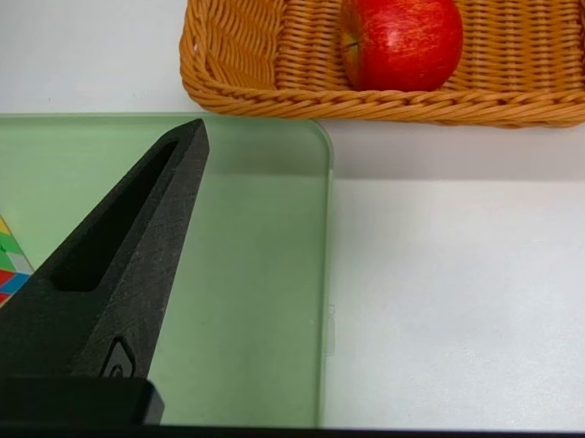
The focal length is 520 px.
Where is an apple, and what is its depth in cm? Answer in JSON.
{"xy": [401, 31], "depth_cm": 29.7}
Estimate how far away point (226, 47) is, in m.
0.327
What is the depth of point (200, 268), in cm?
33.8
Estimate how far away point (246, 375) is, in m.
0.313
